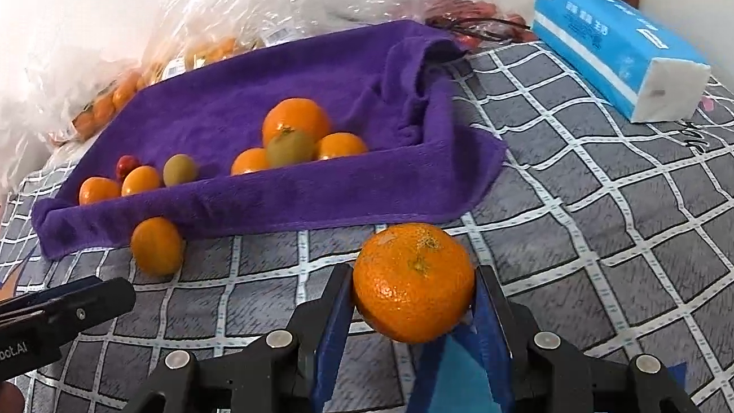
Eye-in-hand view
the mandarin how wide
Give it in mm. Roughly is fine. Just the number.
39
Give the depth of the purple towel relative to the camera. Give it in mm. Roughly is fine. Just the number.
290
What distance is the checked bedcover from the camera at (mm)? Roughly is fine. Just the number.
134
